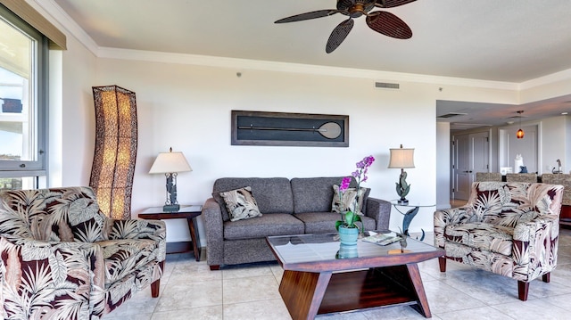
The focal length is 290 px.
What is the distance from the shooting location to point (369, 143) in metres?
4.16

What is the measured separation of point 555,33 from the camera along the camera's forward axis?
294cm

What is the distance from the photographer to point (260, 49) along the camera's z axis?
11.2ft

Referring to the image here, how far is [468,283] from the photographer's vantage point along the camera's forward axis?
250 cm

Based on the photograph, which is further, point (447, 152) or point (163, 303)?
point (447, 152)

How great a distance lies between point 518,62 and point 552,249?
265cm

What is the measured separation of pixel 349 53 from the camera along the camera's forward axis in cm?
353

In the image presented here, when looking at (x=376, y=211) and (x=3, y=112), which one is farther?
(x=376, y=211)

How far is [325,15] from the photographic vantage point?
77.3 inches

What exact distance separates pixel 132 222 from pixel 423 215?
3.92 m

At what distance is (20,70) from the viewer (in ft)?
7.77

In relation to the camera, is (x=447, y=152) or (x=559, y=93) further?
(x=447, y=152)

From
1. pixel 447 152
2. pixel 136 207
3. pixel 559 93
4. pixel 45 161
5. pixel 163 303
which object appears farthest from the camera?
pixel 447 152

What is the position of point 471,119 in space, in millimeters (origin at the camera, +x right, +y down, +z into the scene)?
(4288, -925, 6582)

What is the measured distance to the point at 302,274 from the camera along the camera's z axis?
6.42 feet

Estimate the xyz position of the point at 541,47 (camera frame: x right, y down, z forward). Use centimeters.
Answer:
(296, -130, 331)

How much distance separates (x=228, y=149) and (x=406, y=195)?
2.53 meters

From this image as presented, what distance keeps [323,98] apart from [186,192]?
7.28 feet

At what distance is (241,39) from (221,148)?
1334 mm

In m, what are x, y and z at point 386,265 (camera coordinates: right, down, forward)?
(0.65, 0.67, 1.82)

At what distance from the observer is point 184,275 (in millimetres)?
2664

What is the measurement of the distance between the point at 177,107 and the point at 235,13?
4.85 ft

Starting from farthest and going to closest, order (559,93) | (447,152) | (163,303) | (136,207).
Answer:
(447,152) > (559,93) > (136,207) > (163,303)
